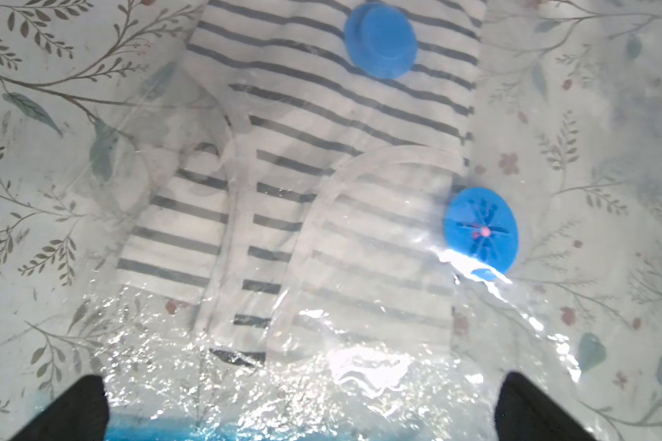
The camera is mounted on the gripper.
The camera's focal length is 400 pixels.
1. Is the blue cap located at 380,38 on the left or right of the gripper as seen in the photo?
right
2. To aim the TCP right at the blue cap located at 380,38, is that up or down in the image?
up
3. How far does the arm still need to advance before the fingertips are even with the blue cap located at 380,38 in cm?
about 22.1 cm
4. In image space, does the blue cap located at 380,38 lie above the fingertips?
yes
